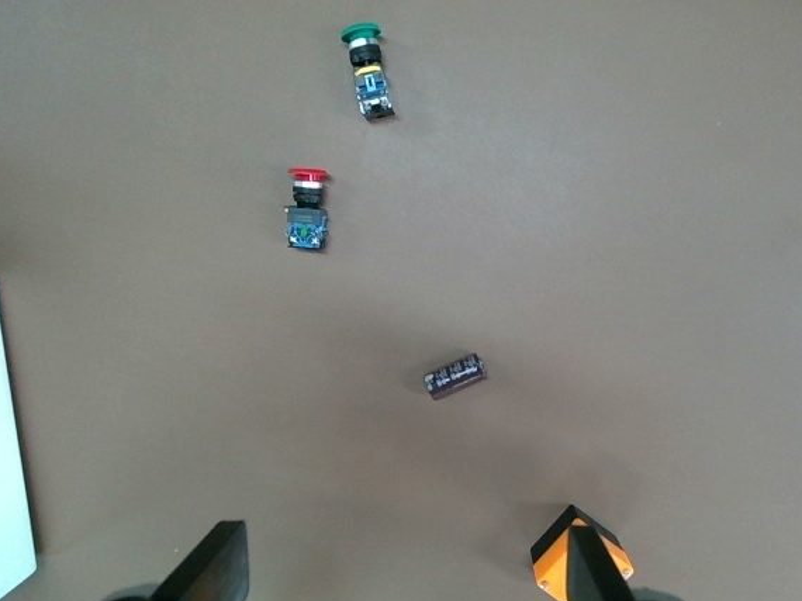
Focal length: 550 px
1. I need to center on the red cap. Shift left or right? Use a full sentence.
To line up with the red cap, the gripper must shift left.
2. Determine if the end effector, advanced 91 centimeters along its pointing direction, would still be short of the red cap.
No.
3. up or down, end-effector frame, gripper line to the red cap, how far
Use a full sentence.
In the eye-in-hand camera, the up/down gap between the gripper's aim and the red cap is 17.9 centimeters up.
